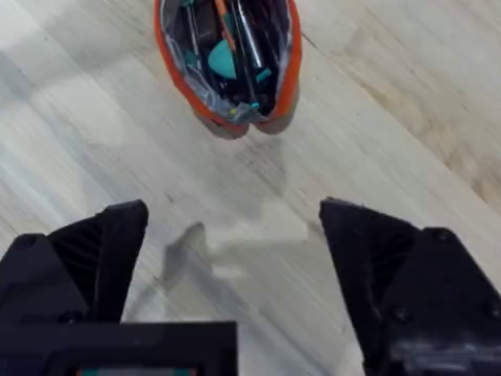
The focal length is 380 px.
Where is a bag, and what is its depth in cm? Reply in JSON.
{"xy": [197, 34], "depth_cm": 35.6}
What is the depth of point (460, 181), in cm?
36.7
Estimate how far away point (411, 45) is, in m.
0.382
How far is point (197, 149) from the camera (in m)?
0.374
